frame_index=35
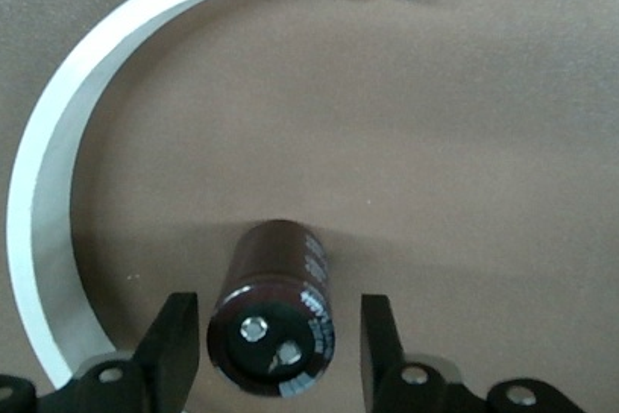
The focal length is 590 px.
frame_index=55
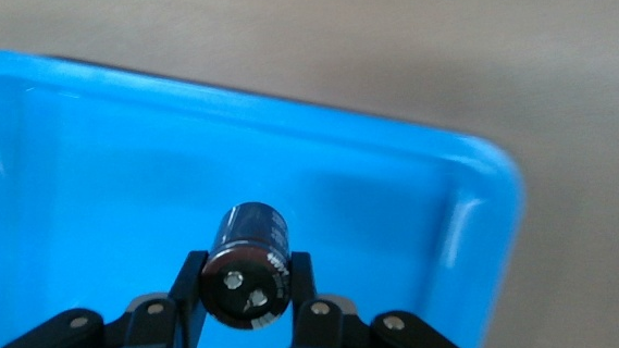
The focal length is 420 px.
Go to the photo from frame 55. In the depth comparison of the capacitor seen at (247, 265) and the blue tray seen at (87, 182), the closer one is the capacitor.
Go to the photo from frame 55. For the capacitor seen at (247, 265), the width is 28 mm.
